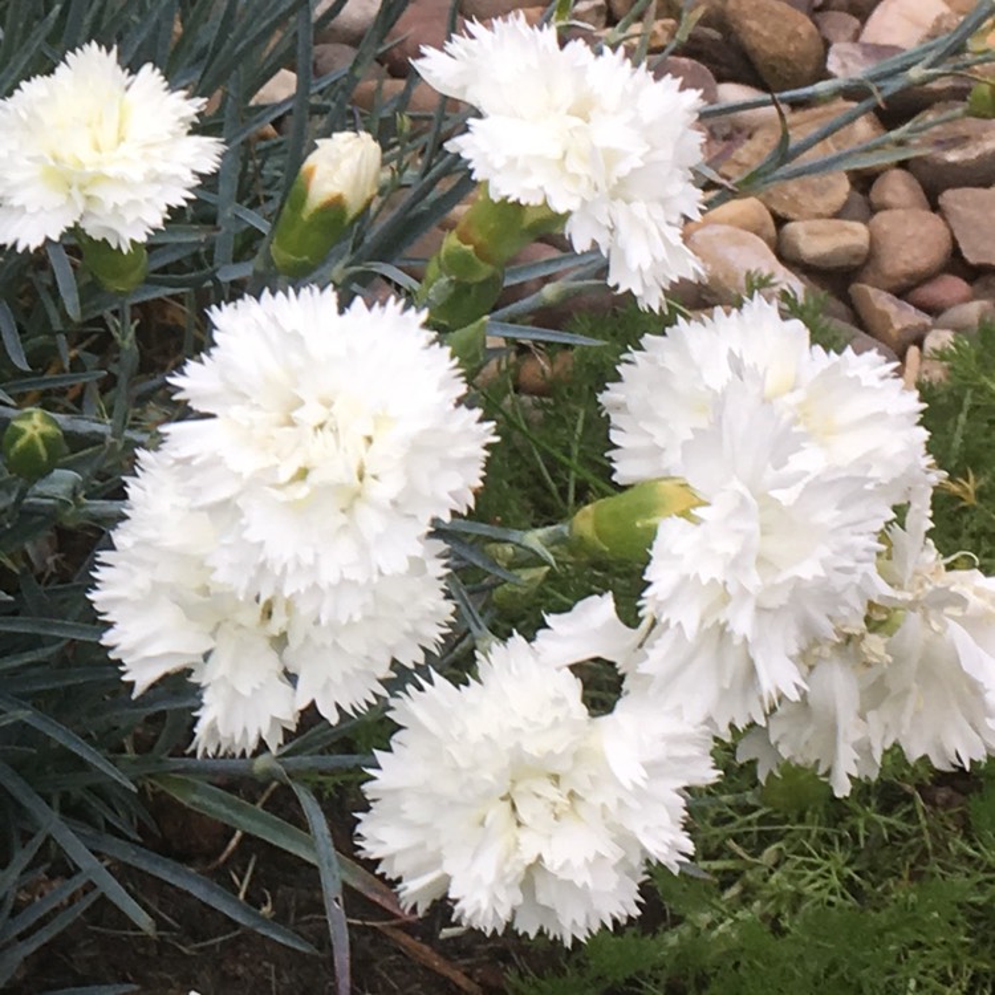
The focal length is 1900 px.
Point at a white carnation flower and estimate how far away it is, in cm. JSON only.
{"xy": [250, 629], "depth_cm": 25.0}
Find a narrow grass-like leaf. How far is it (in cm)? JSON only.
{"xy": [269, 833], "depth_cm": 33.0}
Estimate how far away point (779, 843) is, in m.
0.408
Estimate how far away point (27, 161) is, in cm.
29.5
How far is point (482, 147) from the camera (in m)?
0.264
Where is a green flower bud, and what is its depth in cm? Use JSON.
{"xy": [325, 200], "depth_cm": 27.8}
